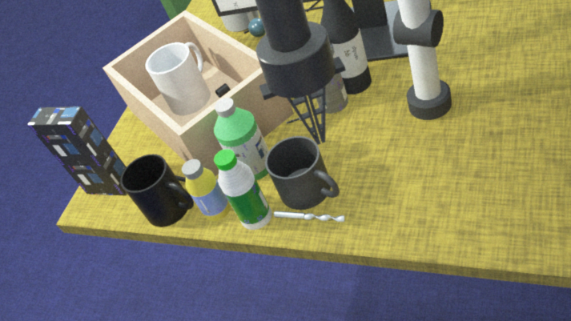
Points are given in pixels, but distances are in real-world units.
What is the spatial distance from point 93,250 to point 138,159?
1.145m

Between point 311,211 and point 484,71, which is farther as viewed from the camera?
point 484,71

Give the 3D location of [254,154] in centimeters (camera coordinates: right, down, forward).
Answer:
(-5.0, -0.9, 95.5)

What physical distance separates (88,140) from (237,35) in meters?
0.458

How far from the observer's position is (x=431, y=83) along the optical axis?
0.930 meters

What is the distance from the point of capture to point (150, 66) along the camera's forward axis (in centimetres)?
112.5

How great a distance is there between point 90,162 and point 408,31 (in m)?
0.557

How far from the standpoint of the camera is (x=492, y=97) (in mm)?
967

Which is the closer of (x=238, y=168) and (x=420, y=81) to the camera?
(x=238, y=168)

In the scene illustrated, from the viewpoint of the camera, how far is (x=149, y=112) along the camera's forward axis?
1.032 metres

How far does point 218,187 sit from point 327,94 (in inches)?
9.73

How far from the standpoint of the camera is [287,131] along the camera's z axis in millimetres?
1051

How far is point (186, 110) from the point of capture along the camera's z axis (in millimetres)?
1149

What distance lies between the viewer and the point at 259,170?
38.61 inches

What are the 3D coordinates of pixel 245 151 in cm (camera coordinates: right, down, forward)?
(-6.4, -1.4, 94.3)

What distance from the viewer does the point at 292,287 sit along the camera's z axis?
5.520 ft

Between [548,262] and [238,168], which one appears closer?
[548,262]
